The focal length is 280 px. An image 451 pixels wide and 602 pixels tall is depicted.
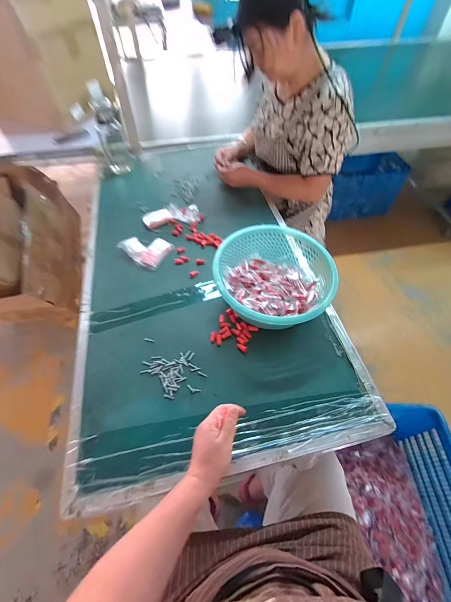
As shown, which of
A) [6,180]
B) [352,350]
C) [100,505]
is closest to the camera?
[100,505]

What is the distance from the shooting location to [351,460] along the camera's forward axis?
103.8cm

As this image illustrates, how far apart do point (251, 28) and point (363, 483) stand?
57.48 inches

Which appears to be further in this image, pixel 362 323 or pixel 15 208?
pixel 362 323

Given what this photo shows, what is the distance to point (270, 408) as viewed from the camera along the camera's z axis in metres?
0.551

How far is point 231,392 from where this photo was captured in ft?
1.858

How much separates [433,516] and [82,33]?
2249 millimetres

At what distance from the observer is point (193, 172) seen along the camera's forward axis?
1.039 metres

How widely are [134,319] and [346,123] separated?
32.30 inches

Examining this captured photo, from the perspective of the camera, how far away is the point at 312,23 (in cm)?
72.8

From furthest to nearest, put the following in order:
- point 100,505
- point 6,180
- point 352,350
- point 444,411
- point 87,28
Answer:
1. point 444,411
2. point 6,180
3. point 87,28
4. point 352,350
5. point 100,505

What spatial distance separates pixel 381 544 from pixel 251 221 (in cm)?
114.1

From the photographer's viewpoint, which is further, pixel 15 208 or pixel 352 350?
pixel 15 208

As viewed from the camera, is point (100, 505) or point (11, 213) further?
point (11, 213)

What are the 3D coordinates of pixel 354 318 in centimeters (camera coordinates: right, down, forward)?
(75.2, 10.1, 162.6)

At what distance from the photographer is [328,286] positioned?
2.096 ft

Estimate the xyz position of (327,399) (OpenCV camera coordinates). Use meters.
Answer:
(0.204, 0.197, 0.557)

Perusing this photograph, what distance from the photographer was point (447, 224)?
1982 mm

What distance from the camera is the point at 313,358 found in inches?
24.10

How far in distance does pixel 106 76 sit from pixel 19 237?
83.3cm

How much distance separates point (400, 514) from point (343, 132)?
1256mm

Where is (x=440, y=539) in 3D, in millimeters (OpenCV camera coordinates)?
(720, 795, 931)

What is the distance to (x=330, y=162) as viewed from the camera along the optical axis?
0.865 metres
